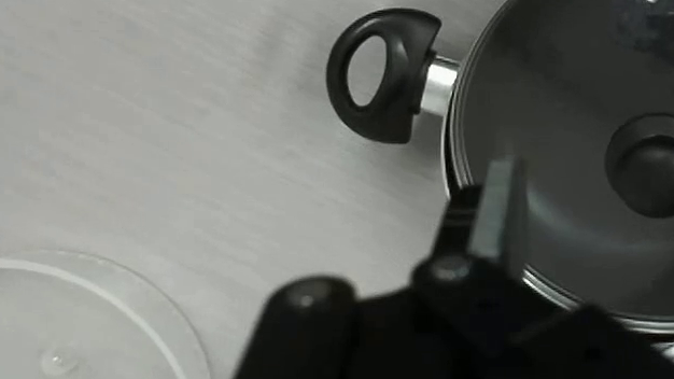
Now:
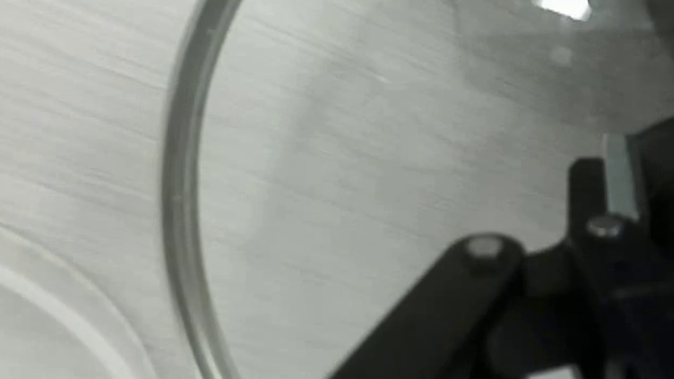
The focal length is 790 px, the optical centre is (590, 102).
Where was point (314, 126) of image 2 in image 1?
[306, 236]
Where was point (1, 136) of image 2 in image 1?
[144, 227]
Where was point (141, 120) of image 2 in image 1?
[213, 224]
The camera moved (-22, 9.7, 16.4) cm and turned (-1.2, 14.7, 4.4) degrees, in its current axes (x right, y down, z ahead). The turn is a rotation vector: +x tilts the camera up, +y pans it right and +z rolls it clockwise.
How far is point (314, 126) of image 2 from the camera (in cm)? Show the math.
Same point in image 1: (306, 236)
Lens distortion: small
With the camera's turn undone = (306, 236) rotated by (1.2, -14.7, -4.4) degrees = (62, 269)
Shift in x = 62 - 314 = -252 px
Pixels from centre = 62 - 590 = -528 px
Depth = (focal length * move right - pixels from centre * move ahead) / shift = (790 * (-22) - (-528) * 16.4) / (-252) = (-17380 - (-8659.2)) / (-252) = -8720.8 / (-252) = 34.6 cm
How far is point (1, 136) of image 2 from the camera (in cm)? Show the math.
Same point in image 1: (144, 227)
Lens distortion: small
With the camera's turn undone = (144, 227) rotated by (1.2, -14.7, -4.4) degrees = (-160, 284)
Shift in x = -160 - 1 = -161 px
Pixels from centre = -160 - 590 = -750 px
Depth = (focal length * move right - pixels from centre * move ahead) / shift = (790 * (-22) - (-750) * 16.4) / (-161) = (-17380 - (-12300)) / (-161) = -5080 / (-161) = 31.6 cm
